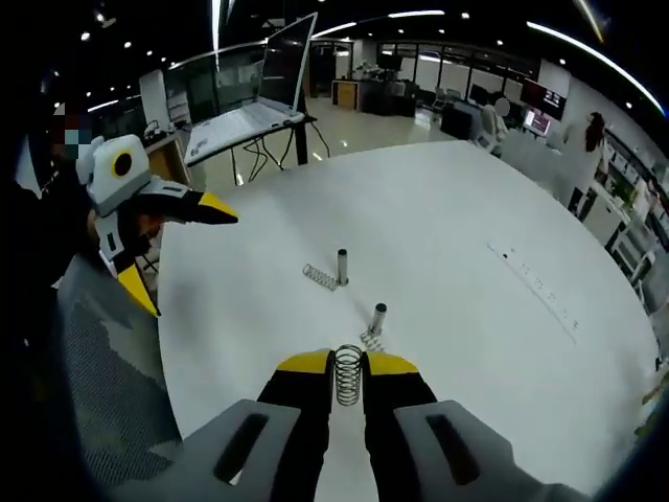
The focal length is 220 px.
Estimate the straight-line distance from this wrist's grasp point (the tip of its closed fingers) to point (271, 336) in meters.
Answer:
0.157

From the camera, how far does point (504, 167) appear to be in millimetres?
670

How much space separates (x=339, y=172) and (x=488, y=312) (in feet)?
1.467

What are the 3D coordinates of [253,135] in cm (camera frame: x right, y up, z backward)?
(-18.1, 24.2, -37.3)

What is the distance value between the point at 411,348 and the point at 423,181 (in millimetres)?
417

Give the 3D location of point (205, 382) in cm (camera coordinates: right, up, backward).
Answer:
(-16.7, -15.3, -19.7)

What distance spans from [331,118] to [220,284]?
14.969ft

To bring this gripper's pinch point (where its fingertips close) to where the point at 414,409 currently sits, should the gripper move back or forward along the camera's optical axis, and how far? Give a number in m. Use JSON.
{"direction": "back", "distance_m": 0.069}

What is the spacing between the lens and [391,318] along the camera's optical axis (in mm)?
268

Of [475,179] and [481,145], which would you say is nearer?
[475,179]

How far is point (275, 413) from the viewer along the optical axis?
0.055 meters

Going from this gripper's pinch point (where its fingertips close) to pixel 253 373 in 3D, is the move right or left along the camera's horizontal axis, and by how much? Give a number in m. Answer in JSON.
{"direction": "left", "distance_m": 0.107}

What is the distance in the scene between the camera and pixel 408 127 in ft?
12.051

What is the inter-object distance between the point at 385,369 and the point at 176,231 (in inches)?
19.23

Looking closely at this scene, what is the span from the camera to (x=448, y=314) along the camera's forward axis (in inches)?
10.59

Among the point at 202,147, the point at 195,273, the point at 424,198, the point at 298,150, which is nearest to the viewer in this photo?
the point at 195,273

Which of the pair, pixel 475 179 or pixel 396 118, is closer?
pixel 475 179

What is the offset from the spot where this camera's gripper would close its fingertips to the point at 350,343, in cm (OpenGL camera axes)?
(0.5, -4.2, -12.1)

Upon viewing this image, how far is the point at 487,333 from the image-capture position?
0.245 metres

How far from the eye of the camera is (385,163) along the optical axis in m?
0.568

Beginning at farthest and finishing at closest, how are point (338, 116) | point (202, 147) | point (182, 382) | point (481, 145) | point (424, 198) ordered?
1. point (338, 116)
2. point (481, 145)
3. point (424, 198)
4. point (202, 147)
5. point (182, 382)

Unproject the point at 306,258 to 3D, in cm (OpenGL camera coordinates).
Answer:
(-5.5, -0.5, -33.2)

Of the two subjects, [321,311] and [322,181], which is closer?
[321,311]

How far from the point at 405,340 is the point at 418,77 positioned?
6.308 metres

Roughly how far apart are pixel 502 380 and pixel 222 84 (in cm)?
671.9

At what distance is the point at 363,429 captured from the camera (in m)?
0.177

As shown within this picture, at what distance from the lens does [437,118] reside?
4349 mm
